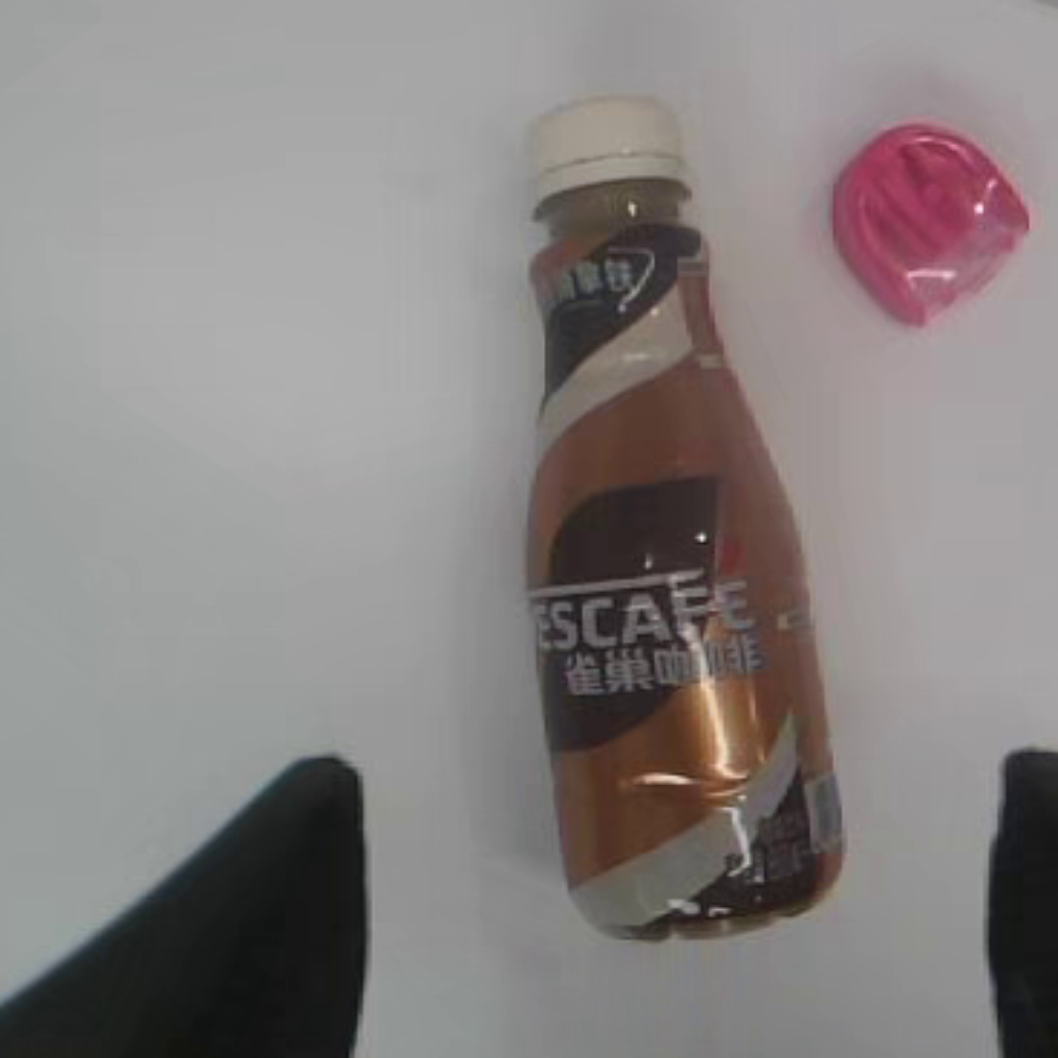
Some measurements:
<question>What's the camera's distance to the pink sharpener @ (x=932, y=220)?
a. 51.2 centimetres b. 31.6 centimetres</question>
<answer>b. 31.6 centimetres</answer>
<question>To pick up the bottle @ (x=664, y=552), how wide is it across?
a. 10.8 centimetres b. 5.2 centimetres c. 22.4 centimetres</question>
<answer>b. 5.2 centimetres</answer>
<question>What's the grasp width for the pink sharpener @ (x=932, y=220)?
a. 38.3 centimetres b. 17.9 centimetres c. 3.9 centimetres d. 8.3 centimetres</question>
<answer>c. 3.9 centimetres</answer>
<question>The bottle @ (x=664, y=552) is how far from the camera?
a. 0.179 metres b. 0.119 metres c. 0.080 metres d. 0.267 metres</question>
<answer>d. 0.267 metres</answer>
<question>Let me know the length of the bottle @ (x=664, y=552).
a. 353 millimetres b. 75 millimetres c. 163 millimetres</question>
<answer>c. 163 millimetres</answer>
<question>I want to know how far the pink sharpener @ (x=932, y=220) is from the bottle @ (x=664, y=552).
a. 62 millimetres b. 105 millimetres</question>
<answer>b. 105 millimetres</answer>
